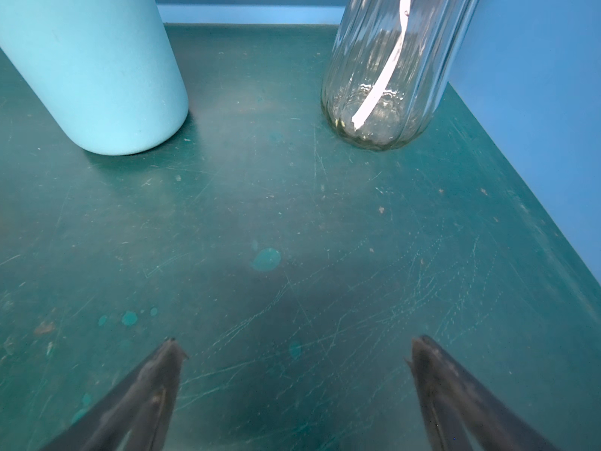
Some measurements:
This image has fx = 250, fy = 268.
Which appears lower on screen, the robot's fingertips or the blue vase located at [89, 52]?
The robot's fingertips are lower in the image.
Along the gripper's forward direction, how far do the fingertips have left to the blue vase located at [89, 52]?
0.106 meters ahead.
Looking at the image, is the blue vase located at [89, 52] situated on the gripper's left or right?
I'm going with left.
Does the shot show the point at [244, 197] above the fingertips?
Yes.
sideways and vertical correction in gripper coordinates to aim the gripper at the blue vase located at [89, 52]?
Move the gripper 0.119 meters left and 0.100 meters up.
